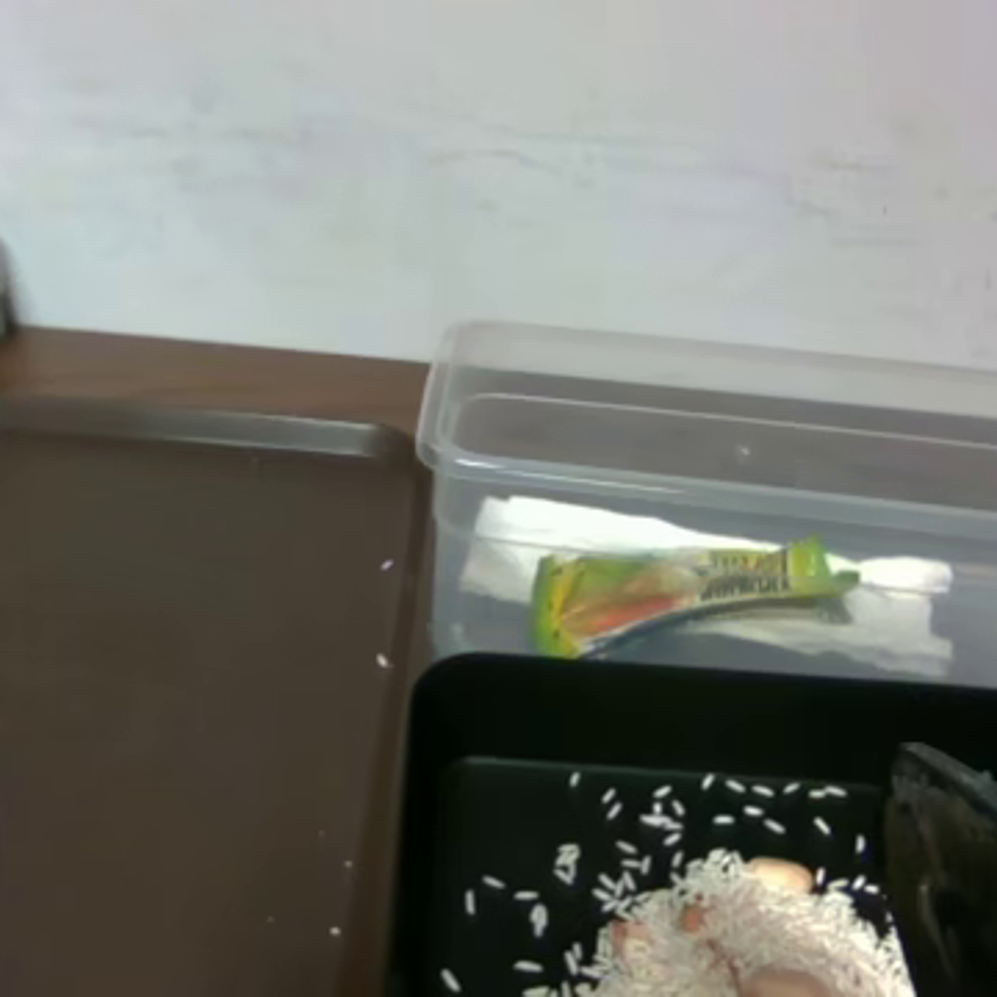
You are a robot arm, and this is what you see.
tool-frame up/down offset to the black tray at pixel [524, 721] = down: 5.0 in
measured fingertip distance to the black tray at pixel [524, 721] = 8.6 in
